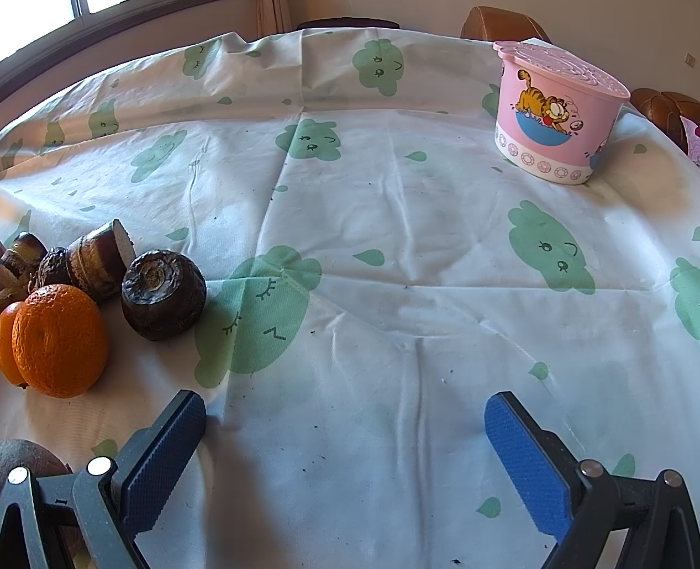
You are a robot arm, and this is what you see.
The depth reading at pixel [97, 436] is 10 cm.
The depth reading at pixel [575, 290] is 14 cm.
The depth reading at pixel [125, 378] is 11 cm.
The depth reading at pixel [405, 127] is 24 cm.
